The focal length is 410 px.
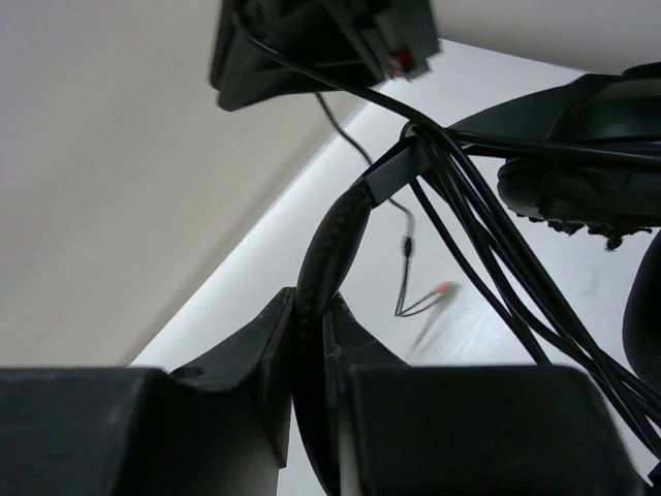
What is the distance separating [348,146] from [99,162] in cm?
39.3

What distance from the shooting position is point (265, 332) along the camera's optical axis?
10.0 centimetres

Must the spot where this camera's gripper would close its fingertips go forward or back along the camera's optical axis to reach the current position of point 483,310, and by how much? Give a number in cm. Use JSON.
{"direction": "forward", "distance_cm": 35.7}

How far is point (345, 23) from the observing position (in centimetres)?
12.9

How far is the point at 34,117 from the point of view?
16.70 inches

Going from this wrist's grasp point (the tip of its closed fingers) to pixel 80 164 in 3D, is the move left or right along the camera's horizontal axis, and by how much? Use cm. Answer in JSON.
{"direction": "left", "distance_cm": 29.6}

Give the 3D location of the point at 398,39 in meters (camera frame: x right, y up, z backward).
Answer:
(0.021, 0.070, -0.131)

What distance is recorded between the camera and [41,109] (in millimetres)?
425

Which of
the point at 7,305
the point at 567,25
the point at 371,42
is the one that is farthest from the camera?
the point at 567,25

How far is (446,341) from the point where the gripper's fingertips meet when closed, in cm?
39.6

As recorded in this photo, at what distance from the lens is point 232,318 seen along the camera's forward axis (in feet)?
2.07

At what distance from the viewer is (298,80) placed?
178mm

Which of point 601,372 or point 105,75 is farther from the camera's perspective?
point 105,75

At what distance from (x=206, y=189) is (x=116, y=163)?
0.457ft

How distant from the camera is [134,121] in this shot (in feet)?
1.63

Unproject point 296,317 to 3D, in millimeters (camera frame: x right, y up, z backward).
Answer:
(-10, -18, -116)

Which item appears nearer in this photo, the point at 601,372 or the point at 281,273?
the point at 601,372

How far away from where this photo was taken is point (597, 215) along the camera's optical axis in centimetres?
11.8

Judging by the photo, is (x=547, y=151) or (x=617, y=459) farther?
(x=547, y=151)

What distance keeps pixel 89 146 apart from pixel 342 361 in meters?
0.51

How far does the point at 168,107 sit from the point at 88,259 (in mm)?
230

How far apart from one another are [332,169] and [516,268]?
23.58 inches

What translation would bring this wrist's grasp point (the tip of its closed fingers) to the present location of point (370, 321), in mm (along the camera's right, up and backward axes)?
(56, -76, -402)

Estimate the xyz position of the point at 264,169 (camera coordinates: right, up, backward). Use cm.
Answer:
(-11.6, 14.2, -68.4)

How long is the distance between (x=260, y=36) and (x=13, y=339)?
57.3 centimetres

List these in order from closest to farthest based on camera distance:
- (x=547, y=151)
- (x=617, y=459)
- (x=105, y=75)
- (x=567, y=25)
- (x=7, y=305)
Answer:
1. (x=617, y=459)
2. (x=547, y=151)
3. (x=105, y=75)
4. (x=7, y=305)
5. (x=567, y=25)

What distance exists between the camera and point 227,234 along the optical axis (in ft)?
2.28
